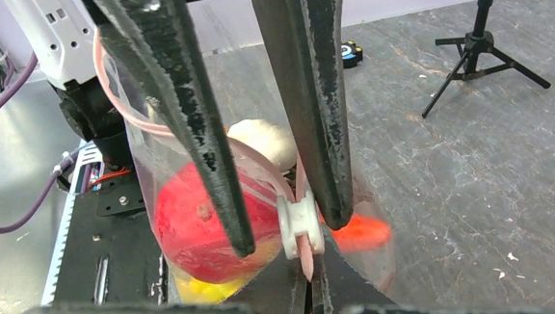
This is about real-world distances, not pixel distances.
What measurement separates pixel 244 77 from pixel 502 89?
38.9 cm

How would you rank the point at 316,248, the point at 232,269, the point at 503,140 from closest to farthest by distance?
1. the point at 316,248
2. the point at 232,269
3. the point at 503,140

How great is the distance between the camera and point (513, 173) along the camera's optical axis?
463 millimetres

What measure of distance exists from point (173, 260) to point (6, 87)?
696 mm

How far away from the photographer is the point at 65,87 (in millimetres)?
451

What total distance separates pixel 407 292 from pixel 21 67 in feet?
2.535

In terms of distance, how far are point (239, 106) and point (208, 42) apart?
0.236 metres

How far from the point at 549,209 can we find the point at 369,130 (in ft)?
0.767

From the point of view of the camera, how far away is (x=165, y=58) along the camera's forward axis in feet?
0.256

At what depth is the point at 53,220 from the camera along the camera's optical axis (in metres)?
0.530

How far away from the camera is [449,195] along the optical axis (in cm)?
45.8

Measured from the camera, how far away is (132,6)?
75mm

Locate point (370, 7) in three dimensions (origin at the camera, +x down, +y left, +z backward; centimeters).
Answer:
(-28.6, -18.0, -80.3)

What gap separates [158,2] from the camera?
76mm

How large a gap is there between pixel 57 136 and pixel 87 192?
14.8 cm

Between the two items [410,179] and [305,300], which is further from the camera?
[410,179]

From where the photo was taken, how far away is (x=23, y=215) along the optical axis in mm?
546

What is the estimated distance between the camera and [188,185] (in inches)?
8.47

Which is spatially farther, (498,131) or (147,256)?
(498,131)

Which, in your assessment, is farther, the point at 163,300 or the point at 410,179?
the point at 410,179

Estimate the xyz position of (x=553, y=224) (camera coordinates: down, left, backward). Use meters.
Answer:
(0.071, -0.291, -0.408)

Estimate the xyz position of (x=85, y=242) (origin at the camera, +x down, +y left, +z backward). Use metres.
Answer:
(0.099, 0.219, -0.493)

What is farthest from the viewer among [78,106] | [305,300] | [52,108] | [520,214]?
[52,108]
